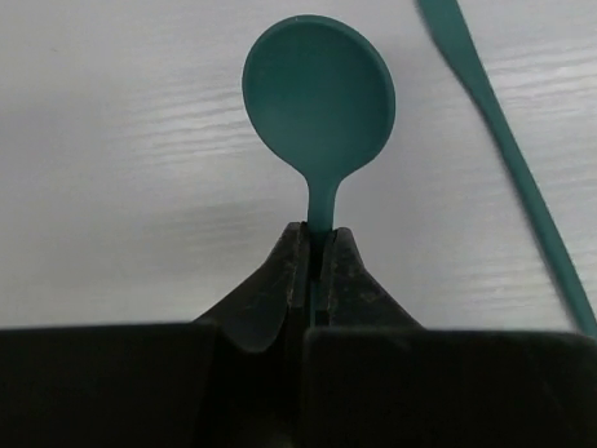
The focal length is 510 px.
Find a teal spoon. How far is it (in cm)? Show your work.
Pixel: (319, 98)
Edges: (271, 148), (392, 84)
Size in the image = sqrt((392 - 271)**2 + (148 - 84)**2) = 137 px
Physical size ~ 3.7 cm
Depth = focal length * physical size / size in the image = 510 * 3.7 / 137 = 13.8 cm
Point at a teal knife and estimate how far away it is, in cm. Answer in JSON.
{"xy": [437, 3], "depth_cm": 18.2}
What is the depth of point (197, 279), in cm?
19.5
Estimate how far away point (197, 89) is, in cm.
18.4
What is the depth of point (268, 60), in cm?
12.9
